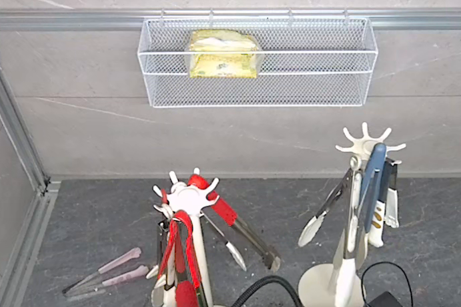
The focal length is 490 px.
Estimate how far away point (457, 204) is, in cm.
118.1
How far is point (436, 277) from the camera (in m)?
1.053
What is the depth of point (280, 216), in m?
1.160
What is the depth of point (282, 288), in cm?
70.6
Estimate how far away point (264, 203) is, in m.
1.186
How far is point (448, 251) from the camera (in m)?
1.094
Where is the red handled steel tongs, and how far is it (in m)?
(267, 255), 0.853 m
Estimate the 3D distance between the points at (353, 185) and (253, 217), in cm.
47.0
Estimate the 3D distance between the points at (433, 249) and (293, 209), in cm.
33.2
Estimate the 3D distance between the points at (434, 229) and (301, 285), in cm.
35.8
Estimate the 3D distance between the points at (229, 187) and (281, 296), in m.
0.336
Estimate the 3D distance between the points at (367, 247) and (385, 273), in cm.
27.6
